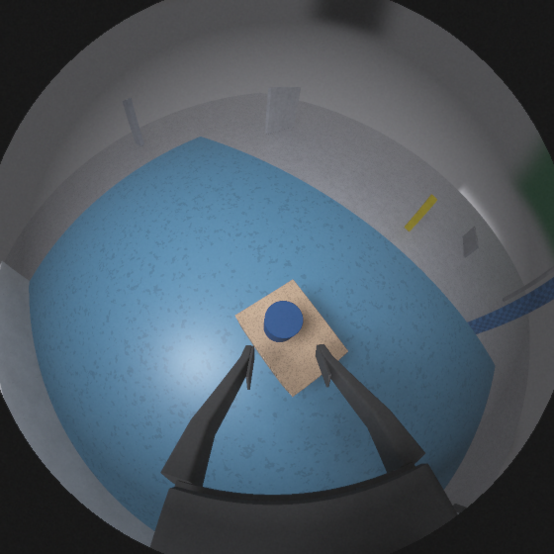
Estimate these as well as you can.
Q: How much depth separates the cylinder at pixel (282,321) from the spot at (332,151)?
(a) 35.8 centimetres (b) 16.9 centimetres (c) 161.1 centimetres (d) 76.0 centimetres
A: (c) 161.1 centimetres
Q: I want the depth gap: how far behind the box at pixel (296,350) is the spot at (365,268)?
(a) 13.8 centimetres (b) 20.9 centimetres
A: (a) 13.8 centimetres
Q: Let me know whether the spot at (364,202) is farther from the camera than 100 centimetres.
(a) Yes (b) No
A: (a) Yes
